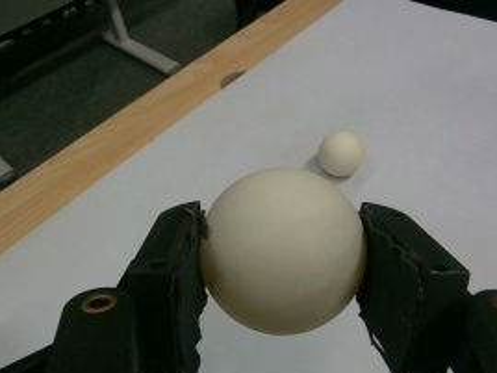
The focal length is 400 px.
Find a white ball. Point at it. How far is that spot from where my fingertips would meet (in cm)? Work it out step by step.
Where the fingertips would meet: pixel (277, 249), depth ≈ 11.4 cm
White ball: pixel (342, 153), depth ≈ 33.9 cm
Ahead = object depth − fingertip depth = 33.9 − 11.4 = 22.5 cm
Right of the fingertips ≈ 7.4 cm
Down from the fingertips ≈ -6.6 cm
Total distance = √(ahead² + right² + down²) = √(22.5² + 7.4² + (-6.6)²) = 24.6 cm
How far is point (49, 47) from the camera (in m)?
1.85
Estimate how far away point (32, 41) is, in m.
1.90
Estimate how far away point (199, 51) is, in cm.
172.0
